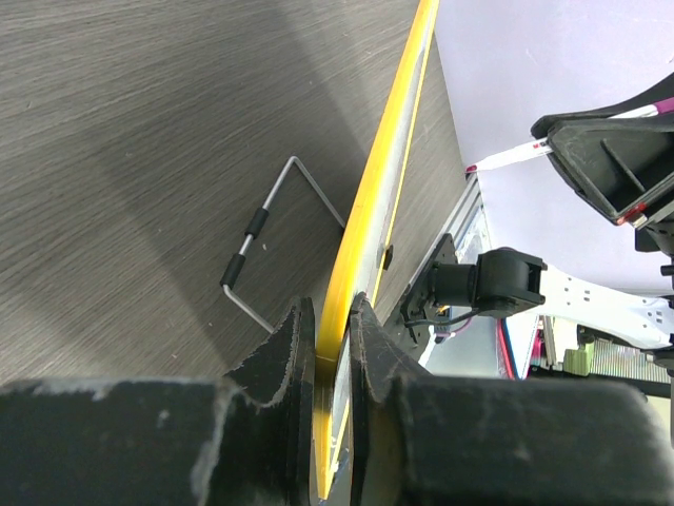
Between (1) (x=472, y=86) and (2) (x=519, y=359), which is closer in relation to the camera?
(1) (x=472, y=86)

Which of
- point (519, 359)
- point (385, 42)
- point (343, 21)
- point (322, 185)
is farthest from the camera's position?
point (519, 359)

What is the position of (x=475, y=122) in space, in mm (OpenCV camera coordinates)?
(247, -238, 739)

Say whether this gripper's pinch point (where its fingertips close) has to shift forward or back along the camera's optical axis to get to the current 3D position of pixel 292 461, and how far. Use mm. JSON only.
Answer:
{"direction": "back", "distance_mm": 92}

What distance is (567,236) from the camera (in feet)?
2.605

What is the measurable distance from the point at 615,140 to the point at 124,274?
12.45 inches

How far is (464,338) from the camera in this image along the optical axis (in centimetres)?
76.0

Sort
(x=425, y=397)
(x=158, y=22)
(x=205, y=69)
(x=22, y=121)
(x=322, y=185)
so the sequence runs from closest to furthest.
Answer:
(x=425, y=397) < (x=22, y=121) < (x=158, y=22) < (x=205, y=69) < (x=322, y=185)

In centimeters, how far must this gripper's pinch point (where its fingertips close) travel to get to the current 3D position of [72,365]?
17.0

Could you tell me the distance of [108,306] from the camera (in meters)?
0.244

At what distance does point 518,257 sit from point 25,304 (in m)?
0.511

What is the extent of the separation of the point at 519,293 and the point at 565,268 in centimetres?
39.5

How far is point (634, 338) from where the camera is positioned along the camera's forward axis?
518 millimetres

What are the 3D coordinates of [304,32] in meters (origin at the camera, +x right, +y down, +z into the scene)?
(-0.031, -0.212, 0.390)

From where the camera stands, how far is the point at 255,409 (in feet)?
0.114

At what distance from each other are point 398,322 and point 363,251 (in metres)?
0.438

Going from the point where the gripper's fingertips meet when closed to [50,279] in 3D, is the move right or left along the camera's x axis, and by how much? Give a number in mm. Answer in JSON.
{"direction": "left", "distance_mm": 151}

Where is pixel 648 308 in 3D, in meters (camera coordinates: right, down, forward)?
(0.389, 0.066, 0.512)

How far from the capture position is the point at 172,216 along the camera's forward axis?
0.911 feet

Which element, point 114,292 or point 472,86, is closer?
point 114,292

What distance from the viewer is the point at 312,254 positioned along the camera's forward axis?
15.76 inches

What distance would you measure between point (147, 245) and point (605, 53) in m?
0.675

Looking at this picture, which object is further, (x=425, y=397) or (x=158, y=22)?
(x=158, y=22)

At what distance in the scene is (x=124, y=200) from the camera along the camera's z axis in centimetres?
25.2

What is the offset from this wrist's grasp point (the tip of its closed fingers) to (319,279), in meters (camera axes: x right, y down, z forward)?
(-0.015, 0.006, 0.260)

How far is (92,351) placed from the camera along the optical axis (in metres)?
0.236

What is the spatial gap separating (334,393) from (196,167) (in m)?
0.222
